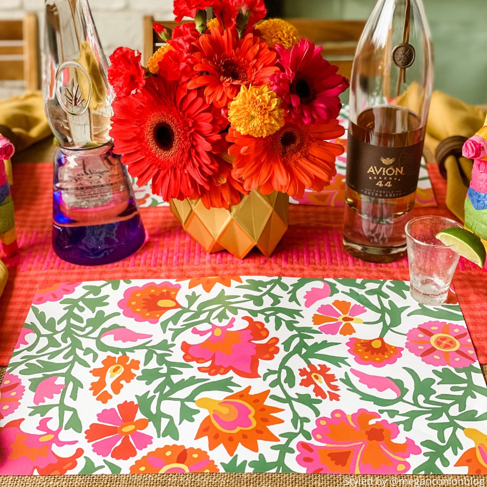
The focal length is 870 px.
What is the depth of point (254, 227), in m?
0.855
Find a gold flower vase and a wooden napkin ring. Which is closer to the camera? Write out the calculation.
Gold flower vase: at (236, 223), depth ~ 85.1 cm
Wooden napkin ring: at (449, 151), depth ~ 99.5 cm
Compare the depths: 85.1 < 99.5
Closer to the camera: gold flower vase
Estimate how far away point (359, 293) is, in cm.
83.5
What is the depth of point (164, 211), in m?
0.962
